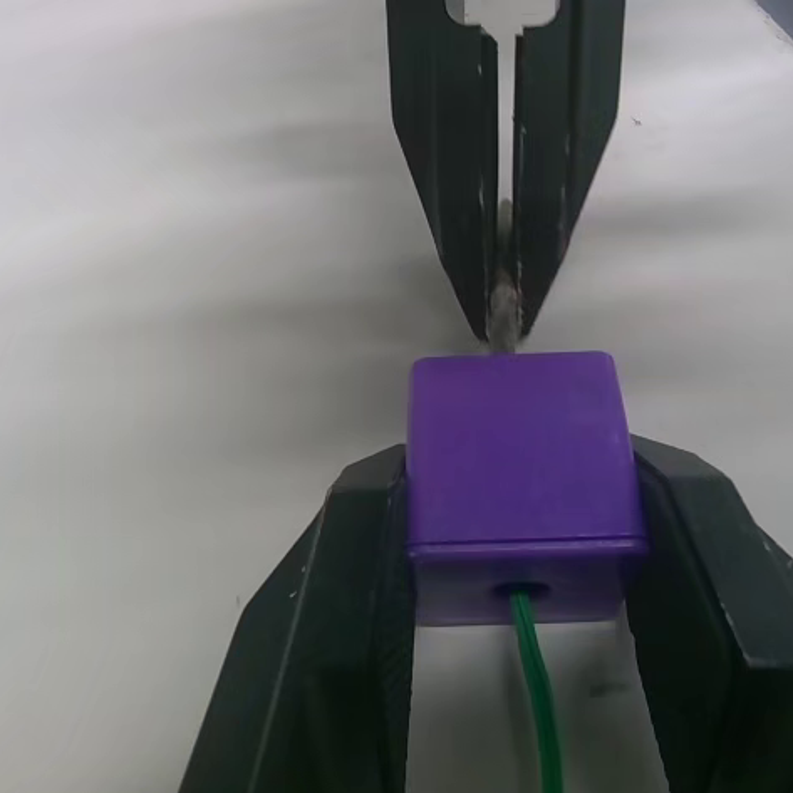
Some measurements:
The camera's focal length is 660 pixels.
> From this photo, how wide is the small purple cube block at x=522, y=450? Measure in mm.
approx. 27 mm
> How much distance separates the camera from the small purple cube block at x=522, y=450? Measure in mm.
approx. 82 mm
